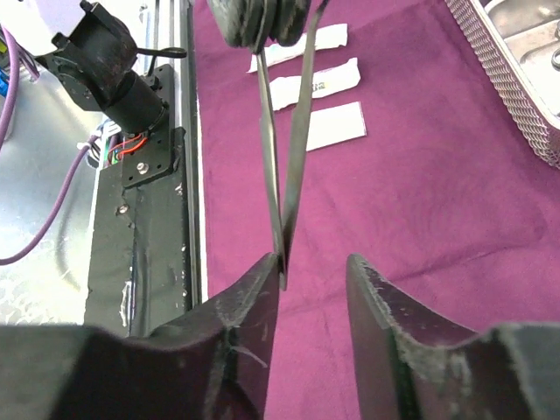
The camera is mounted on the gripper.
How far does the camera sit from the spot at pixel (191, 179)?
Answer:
44.4 centimetres
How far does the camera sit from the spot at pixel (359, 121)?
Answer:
38.2 centimetres
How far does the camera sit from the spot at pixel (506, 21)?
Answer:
34.1 centimetres
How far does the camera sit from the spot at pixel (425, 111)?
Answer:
35.8 centimetres
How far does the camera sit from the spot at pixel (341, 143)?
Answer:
38.0 centimetres
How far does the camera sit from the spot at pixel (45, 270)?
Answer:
46.7 centimetres
